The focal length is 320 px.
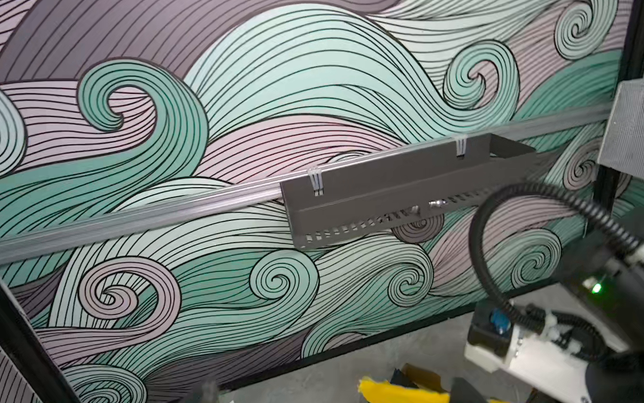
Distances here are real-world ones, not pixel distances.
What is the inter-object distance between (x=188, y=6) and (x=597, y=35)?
0.734 m

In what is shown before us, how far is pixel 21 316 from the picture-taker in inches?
22.49

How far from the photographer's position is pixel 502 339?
26.0 cm

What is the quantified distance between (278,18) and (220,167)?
9.36 inches

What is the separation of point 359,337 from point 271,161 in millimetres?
446

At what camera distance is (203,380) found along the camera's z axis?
704mm

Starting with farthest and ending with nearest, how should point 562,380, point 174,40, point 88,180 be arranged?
point 88,180
point 174,40
point 562,380

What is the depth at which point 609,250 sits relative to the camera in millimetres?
192

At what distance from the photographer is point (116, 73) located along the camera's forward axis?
477 mm

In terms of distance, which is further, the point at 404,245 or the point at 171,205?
the point at 404,245

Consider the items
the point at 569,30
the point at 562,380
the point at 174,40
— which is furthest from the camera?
the point at 569,30

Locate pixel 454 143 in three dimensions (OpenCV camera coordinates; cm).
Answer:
(24.4, -9.9, 58.7)

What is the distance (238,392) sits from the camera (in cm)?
67.0

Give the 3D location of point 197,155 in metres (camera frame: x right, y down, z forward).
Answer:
(-0.203, -0.070, 0.540)

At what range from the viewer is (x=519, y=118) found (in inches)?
25.20

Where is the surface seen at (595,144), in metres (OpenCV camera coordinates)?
(0.612, -0.119, 0.703)

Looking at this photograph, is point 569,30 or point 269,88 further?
point 569,30

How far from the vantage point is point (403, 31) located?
0.535 meters

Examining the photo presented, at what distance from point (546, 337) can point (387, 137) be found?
1.339 feet

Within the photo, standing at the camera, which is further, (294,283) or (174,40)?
(294,283)

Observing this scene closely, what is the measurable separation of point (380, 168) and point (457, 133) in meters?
0.178

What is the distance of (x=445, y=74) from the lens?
1.892 ft

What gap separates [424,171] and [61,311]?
0.689 meters
